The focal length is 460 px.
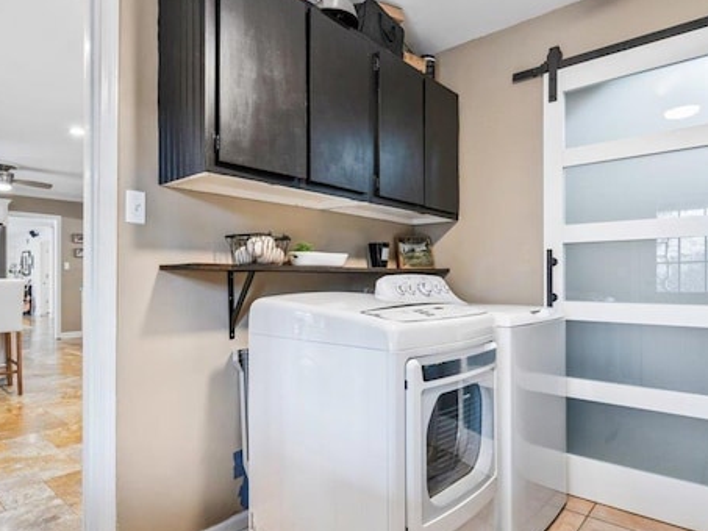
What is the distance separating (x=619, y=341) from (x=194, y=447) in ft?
6.75

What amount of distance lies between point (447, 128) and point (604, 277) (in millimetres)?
1153

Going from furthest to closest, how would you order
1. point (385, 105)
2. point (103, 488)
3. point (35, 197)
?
point (35, 197) > point (385, 105) > point (103, 488)

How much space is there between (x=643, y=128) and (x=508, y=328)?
1.35 m

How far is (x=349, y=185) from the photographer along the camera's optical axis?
2.01m

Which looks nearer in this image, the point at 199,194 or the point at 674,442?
the point at 199,194

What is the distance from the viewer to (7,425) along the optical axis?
291 cm

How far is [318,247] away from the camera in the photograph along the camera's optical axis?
239 cm

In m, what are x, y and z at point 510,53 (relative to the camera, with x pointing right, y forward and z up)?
(0.86, 2.72, 1.18)

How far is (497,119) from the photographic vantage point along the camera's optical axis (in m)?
2.75

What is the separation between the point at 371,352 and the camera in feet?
4.23

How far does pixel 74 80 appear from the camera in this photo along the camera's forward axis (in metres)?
3.00

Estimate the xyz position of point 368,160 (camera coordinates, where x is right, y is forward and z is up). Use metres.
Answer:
(0.05, 2.12, 0.48)

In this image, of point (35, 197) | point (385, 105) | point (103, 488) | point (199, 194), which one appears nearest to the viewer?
point (103, 488)

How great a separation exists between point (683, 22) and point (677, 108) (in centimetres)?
37

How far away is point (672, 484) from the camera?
2.22 m

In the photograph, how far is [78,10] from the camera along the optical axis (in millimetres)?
2255

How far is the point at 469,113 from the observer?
2864mm

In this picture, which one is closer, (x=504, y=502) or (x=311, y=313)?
(x=311, y=313)

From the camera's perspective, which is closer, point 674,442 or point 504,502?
point 504,502

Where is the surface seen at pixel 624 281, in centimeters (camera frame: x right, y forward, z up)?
(130, 241, -8)

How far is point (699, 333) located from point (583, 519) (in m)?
0.98

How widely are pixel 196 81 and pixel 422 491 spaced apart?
1.41 metres
